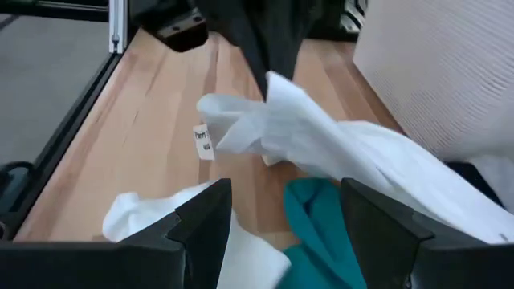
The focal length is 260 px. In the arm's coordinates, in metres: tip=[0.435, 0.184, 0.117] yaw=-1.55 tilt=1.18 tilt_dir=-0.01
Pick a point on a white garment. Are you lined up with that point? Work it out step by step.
White garment: pixel (255, 265)
Going straight down, the gripper lands at: (265, 275)
Error right in the picture ≈ -0.006 m
Error up in the picture ≈ 0.008 m
Picture right, in the arm's axes = (cos(yaw), sin(yaw)) = (cos(-1.55), sin(-1.55)) = (0.021, -1.000)
Picture up, in the arm's axes = (-sin(yaw), cos(yaw)) = (1.000, 0.021)
Move = error right × picture right + error up × picture up = -0.006 × (0.021, -1.000) + 0.008 × (1.000, 0.021) = (0.008, 0.006) m
Target = tip + move = (0.435, 0.184) + (0.008, 0.006) = (0.443, 0.190) m
Distance to move = √(0.008² + 0.006²) = 0.010 m
Lined up (within 0.02 m)? 0.010 < 0.02, so yes
